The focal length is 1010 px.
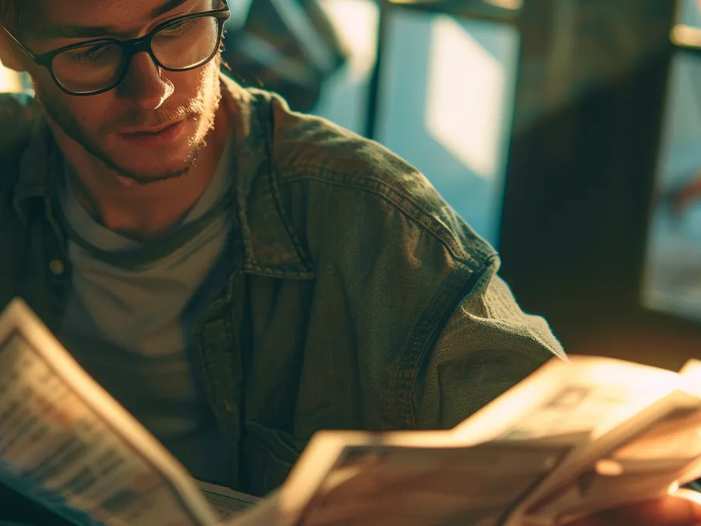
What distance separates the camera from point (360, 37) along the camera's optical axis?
1930 millimetres

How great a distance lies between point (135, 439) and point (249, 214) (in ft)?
1.83

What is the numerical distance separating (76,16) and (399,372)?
0.43 meters

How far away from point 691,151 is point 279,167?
3504mm

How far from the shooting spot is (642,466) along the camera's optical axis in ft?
1.89

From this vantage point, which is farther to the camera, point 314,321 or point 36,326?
point 314,321

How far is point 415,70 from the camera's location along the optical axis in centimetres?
194

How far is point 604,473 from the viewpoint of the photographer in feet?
1.86

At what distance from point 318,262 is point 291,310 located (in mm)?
55

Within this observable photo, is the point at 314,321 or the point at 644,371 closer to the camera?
the point at 644,371

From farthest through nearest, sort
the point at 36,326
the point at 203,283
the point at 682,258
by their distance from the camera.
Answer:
1. the point at 682,258
2. the point at 203,283
3. the point at 36,326

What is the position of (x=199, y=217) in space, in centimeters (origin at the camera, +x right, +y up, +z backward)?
(-16, 5, -106)

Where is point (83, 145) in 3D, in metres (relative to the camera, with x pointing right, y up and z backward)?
(-0.27, 0.12, -1.01)

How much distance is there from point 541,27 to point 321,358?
91cm

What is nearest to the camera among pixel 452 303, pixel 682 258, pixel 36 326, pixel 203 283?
pixel 36 326

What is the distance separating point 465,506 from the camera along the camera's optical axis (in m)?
0.55

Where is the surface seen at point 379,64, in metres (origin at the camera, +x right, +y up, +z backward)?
(0.05, 0.37, -1.92)

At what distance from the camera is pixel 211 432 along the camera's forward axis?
1.06 meters

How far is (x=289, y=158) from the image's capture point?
1.04m

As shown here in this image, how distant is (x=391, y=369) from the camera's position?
35.9 inches

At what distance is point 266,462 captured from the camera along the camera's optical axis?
99cm

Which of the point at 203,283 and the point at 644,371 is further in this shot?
the point at 203,283

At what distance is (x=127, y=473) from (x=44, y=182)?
25.6 inches
